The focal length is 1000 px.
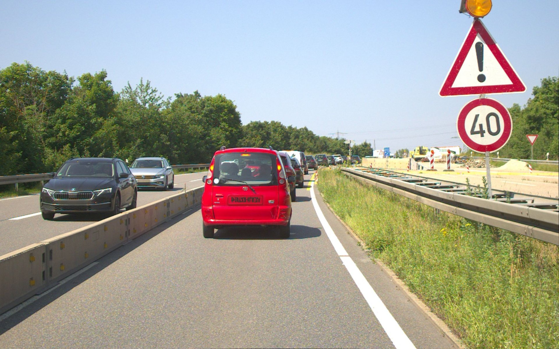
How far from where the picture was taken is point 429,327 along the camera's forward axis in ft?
29.0

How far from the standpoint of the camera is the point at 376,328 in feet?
29.0

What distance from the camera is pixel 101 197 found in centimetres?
2396

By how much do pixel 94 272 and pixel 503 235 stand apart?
5263 millimetres

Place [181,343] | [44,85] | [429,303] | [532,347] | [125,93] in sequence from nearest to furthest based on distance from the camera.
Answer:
1. [532,347]
2. [181,343]
3. [429,303]
4. [44,85]
5. [125,93]

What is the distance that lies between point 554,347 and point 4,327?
494cm

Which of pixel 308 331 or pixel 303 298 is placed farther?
pixel 303 298

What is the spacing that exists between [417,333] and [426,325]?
1.05 ft

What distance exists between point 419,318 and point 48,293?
162 inches

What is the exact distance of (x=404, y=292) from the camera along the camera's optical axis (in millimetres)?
11160

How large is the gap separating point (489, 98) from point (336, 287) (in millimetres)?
3633

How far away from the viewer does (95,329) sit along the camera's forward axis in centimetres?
881

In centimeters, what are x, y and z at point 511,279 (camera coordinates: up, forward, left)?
(-92, 848, -199)

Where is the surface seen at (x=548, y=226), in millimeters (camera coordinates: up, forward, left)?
(-518, 9421, -2559)

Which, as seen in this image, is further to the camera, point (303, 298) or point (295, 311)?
point (303, 298)

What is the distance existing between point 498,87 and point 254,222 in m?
5.97

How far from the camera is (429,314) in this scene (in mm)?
9497

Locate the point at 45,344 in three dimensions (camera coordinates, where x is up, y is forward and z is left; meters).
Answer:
(-1.40, 8.13, 1.89)

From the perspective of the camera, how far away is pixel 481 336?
7.59 meters

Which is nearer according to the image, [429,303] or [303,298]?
[429,303]

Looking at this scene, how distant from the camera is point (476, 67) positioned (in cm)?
1318

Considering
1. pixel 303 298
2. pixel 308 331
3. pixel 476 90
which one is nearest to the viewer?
pixel 308 331

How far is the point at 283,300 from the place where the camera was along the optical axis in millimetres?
10702
